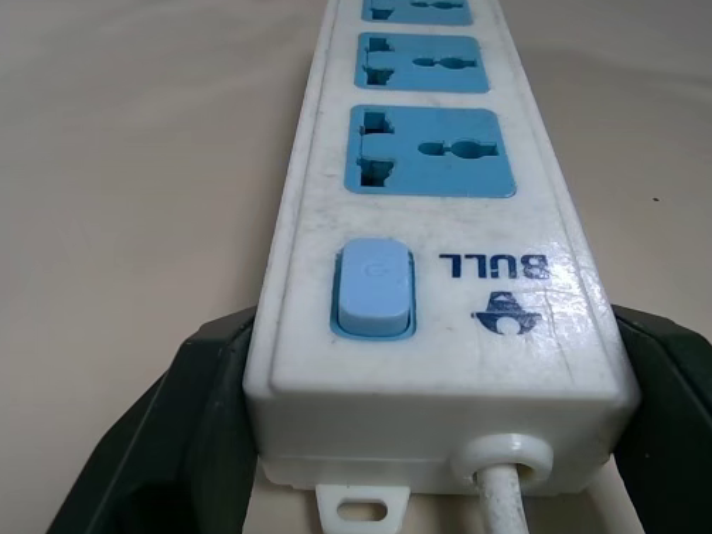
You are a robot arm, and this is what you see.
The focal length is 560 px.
Weighing the spot at (641,102) against the spot at (416,125) for camera distance, the nearer is the spot at (416,125).
The spot at (129,281) has a depth from the camera of 13.6 cm.
From the lens, the spot at (249,33) is about 23.4 cm away.
The distance from the spot at (641,102) to the spot at (660,461) is 16.1 cm.
Ranking the spot at (660,461) and the spot at (419,19) by depth, the farther comes out as the spot at (419,19).
The spot at (129,281) and the spot at (249,33) are 14.1 cm apart.
